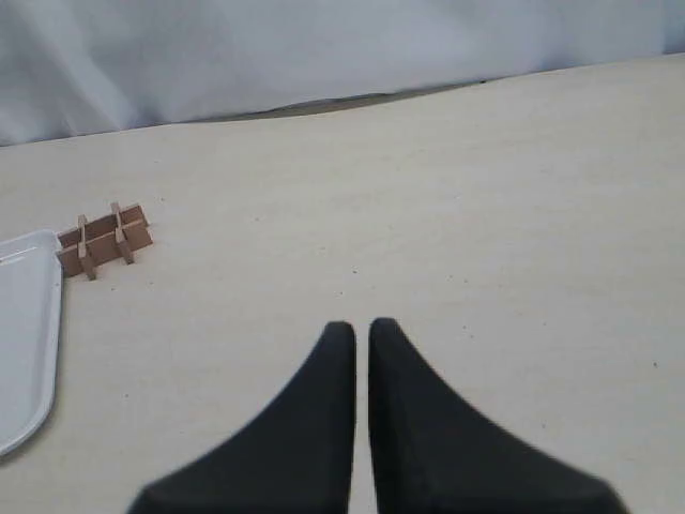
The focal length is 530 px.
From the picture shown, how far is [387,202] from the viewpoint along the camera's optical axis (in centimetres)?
50.1

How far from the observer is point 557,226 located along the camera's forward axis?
0.439 meters

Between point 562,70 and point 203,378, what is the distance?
59.7 centimetres

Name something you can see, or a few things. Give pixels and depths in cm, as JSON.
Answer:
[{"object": "puzzle", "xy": [104, 239], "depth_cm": 47.8}]

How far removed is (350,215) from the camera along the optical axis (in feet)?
1.611

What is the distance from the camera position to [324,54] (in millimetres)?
663

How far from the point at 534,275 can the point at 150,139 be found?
1.720 ft

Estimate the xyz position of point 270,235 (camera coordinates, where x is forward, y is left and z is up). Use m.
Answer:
(0.484, 0.065, 0.000)

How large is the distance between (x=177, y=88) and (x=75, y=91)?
0.450 ft

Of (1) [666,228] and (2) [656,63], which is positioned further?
(2) [656,63]

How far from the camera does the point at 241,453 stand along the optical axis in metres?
0.065

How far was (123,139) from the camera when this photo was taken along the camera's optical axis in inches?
28.07

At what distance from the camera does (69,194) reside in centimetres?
60.1

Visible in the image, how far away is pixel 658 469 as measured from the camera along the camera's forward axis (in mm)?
269

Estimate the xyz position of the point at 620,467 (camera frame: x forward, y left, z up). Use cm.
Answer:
(27.3, -14.3, -11.9)

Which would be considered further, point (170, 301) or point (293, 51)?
point (293, 51)

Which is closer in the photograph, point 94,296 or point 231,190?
point 94,296

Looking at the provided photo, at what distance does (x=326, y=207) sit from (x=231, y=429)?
0.795 ft
